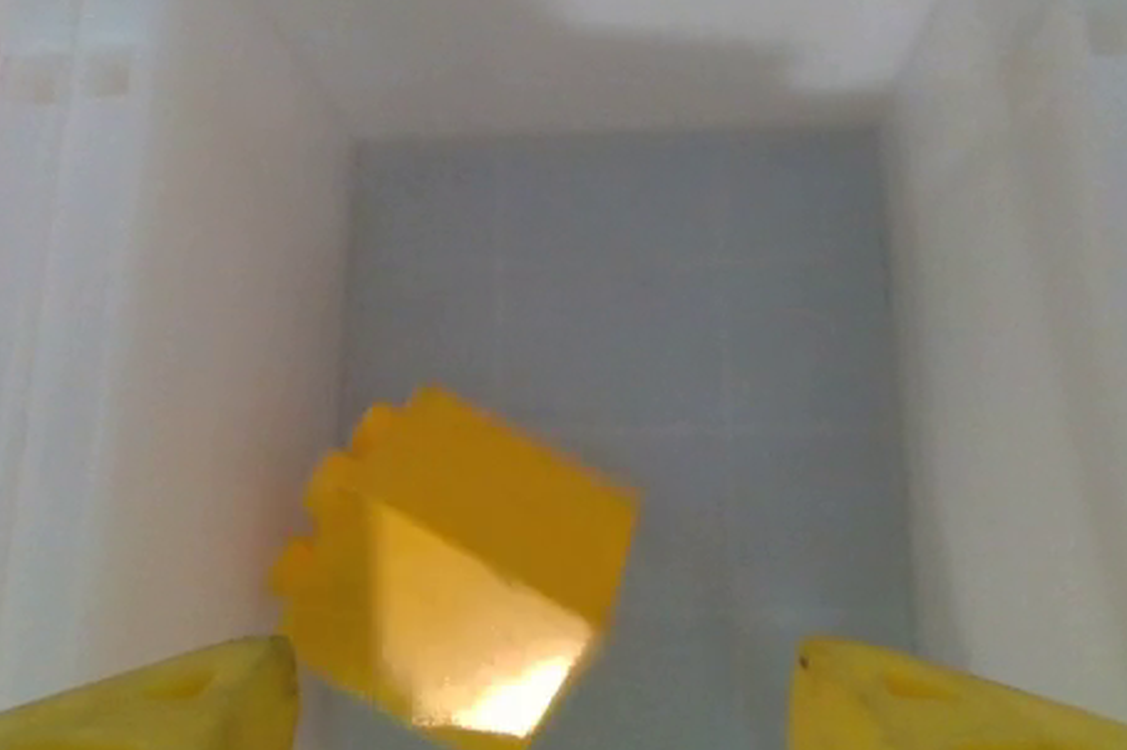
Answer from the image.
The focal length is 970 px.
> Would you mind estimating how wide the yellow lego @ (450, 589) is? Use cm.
4.5 cm
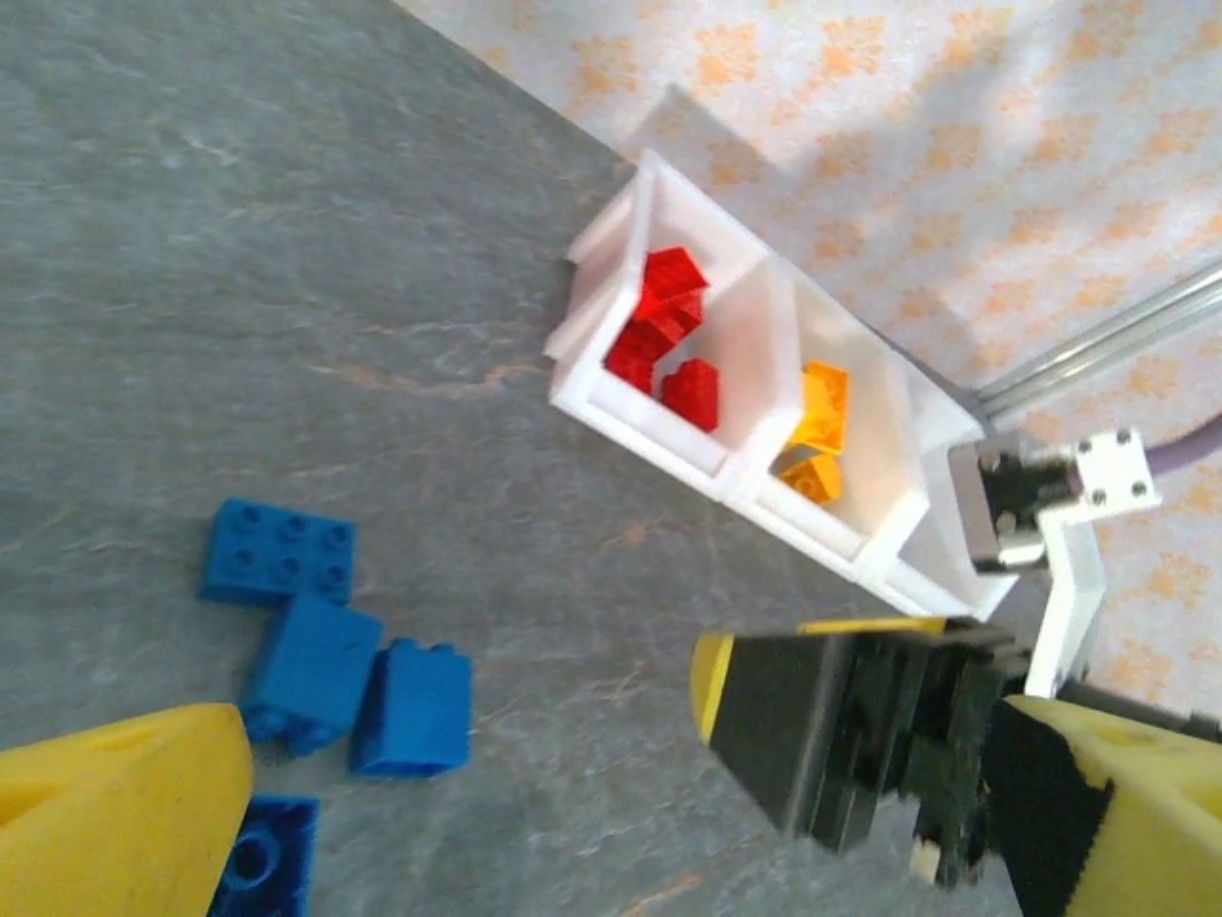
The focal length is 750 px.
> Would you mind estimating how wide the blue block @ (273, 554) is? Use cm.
3.4 cm
